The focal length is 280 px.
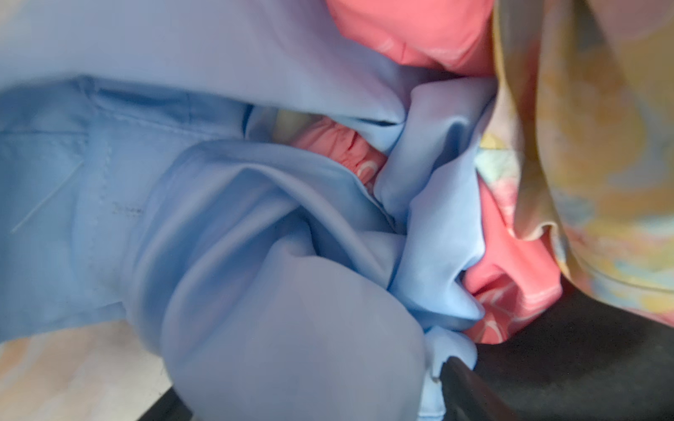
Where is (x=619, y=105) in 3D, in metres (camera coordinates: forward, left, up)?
(0.072, -0.070, 0.024)

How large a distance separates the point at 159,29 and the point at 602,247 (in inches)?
5.03

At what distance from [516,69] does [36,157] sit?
5.72 inches

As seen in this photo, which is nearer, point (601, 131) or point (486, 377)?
point (601, 131)

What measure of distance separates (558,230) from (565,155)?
0.101ft

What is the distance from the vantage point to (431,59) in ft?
0.351

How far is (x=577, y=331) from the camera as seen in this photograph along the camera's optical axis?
116mm

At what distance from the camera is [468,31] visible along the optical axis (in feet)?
0.302

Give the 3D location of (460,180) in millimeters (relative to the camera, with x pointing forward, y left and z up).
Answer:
(99, -43, 10)

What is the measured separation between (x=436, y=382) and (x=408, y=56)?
114 millimetres

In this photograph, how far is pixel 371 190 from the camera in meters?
0.123

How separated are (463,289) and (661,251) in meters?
0.060

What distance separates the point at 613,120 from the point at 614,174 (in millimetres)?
13

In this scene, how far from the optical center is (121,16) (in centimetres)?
6.0

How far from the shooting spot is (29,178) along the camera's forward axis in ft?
0.248

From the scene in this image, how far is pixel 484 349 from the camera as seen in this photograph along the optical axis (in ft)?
0.446

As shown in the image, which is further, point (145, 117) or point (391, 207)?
point (391, 207)

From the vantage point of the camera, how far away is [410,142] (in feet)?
0.352

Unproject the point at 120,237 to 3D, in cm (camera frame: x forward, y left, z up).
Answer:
(8.5, 6.7, -0.8)

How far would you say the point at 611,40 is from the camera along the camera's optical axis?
0.068 m

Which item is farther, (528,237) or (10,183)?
(528,237)
